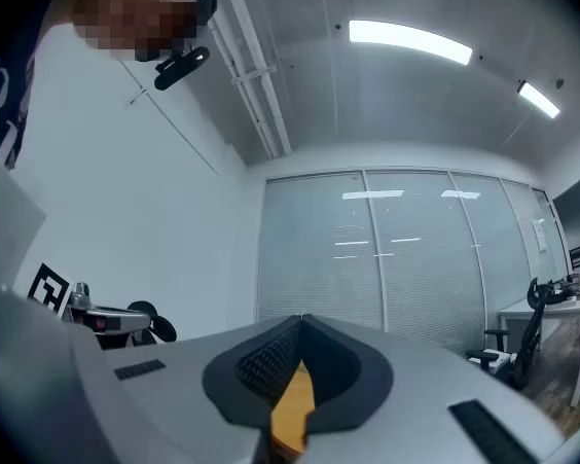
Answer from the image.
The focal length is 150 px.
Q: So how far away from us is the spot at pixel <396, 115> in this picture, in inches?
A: roughly 68.2 inches
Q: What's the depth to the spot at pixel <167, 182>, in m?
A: roughly 0.851 meters
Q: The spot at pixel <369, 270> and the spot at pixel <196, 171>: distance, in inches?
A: roughly 63.5 inches
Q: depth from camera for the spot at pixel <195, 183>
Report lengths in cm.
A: roughly 109.9 centimeters
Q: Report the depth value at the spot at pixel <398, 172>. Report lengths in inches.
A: roughly 55.9 inches
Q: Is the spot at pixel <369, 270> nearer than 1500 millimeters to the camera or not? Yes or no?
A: yes
